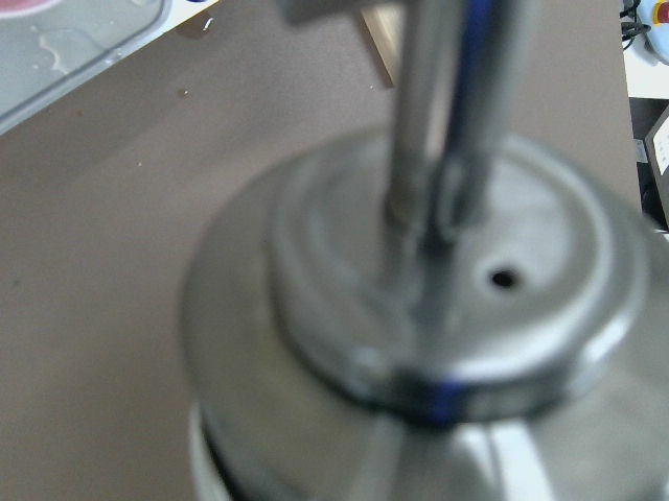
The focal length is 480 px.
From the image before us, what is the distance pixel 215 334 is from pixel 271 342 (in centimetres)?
1.7

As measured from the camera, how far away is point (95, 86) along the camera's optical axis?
0.270m

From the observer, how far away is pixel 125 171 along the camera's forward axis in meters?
0.292

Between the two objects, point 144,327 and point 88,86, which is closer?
point 88,86

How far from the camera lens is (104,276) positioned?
0.303 metres

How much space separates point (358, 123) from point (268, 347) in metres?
0.274

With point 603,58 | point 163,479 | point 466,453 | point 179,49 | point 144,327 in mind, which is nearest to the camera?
point 466,453

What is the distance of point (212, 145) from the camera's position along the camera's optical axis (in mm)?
317

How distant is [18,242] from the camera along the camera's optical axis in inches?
10.70

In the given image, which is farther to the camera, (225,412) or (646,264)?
(646,264)

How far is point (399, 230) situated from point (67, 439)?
292 mm

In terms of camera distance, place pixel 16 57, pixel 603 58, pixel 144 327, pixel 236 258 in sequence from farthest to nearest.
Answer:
pixel 603 58 → pixel 144 327 → pixel 16 57 → pixel 236 258

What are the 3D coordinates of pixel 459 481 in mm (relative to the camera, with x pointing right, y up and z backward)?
(27, -52, -107)

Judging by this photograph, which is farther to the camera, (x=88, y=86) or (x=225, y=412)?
(x=88, y=86)

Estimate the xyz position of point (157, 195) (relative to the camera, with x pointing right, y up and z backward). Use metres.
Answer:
(-0.113, 0.034, -0.306)

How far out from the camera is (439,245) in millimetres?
146

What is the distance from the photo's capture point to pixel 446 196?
14.4cm

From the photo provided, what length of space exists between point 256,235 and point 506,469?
0.111 m

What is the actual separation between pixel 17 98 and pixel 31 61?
19mm

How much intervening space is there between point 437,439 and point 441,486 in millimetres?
11

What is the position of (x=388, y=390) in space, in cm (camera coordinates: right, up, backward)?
(1.3, -3.5, -12.0)

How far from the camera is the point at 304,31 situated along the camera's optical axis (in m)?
0.329

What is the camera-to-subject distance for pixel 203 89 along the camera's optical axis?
0.303 metres
